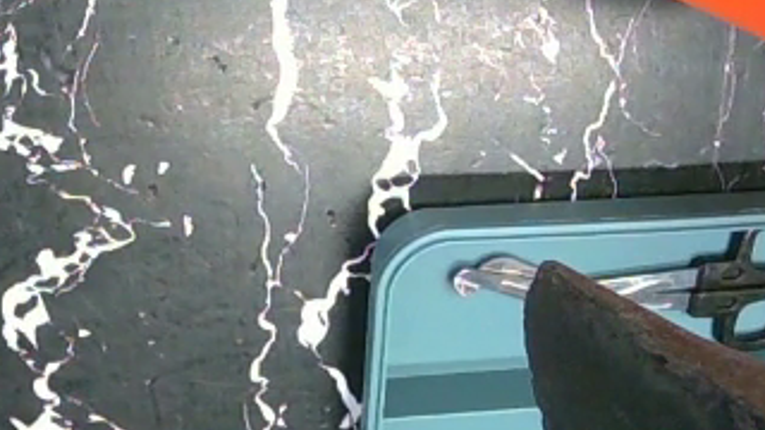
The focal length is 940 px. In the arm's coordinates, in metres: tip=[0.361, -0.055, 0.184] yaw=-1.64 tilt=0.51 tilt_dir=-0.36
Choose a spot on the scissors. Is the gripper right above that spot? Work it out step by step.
Scissors: pixel (713, 290)
Going straight down, the gripper lands at: (169, 15)
Gap right in the image ≈ 0.207 m
Gap up in the image ≈ -0.114 m
Image right, in the arm's axes = (cos(yaw), sin(yaw)) = (cos(-1.64), sin(-1.64)) = (-0.069, -0.998)
Image up, in the arm's axes = (-sin(yaw), cos(yaw)) = (0.998, -0.069)
Move = gap right · image right + gap up · image up = 0.207 · (-0.069, -0.998) + (-0.114) · (0.998, -0.069) = (-0.128, -0.199) m
New position = tip + move = (0.361, -0.055) + (-0.128, -0.199) = (0.233, -0.254) m
Length of the move = √((-0.128)² + (-0.199)²) = 0.237 m
Lined up (within 0.02 m)? 0.237 ≥ 0.02, so no
